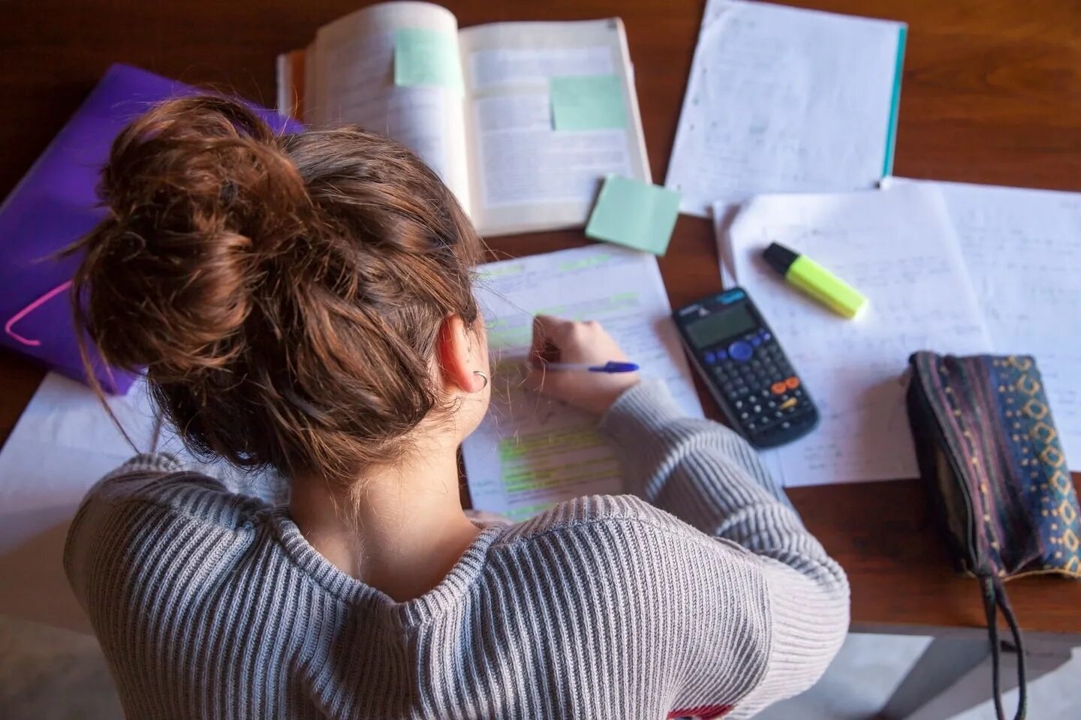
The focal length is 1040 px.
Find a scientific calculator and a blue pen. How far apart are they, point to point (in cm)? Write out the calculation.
Scientific calculator: pixel (746, 368), depth ≈ 94.8 cm
Blue pen: pixel (594, 367), depth ≈ 94.9 cm
Offset across the image ≈ 13.9 cm
Depth offset = 94.9 − 94.8 = 0.1 cm
Distance = √(offset across the image² + depth offset²) = √(13.9² + 0.1²) = 13.9 cm
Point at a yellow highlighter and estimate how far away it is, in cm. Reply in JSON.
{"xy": [815, 280], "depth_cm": 98.2}
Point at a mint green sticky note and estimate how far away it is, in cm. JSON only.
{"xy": [635, 215], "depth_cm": 102.7}
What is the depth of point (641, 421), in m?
0.915
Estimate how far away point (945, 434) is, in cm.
87.9
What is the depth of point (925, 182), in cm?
104.3
